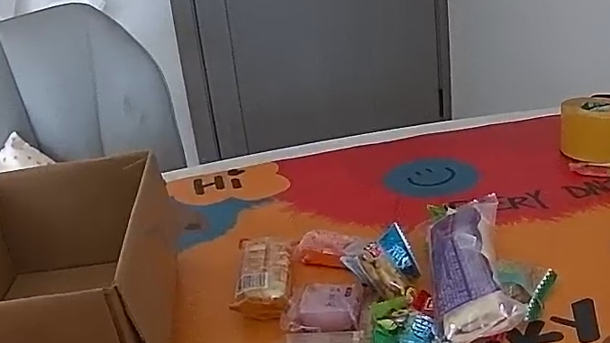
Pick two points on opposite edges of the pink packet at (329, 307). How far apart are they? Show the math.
Actual size ~ 5.0 cm
Opposite edges: (289, 307), (362, 307)
Size in pixels = 362 - 289 = 73 px
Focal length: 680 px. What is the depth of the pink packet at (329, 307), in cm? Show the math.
Distance = focal length * actual size / size in pixels = 680 * 5.0 / 73 = 46.6 cm
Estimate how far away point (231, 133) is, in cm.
220.9
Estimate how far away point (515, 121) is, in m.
0.773
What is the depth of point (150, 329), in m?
0.404
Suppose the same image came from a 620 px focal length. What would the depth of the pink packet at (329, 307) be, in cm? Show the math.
Distance = focal length * actual size / size in pixels = 620 * 5.0 / 73 = 42.5 cm
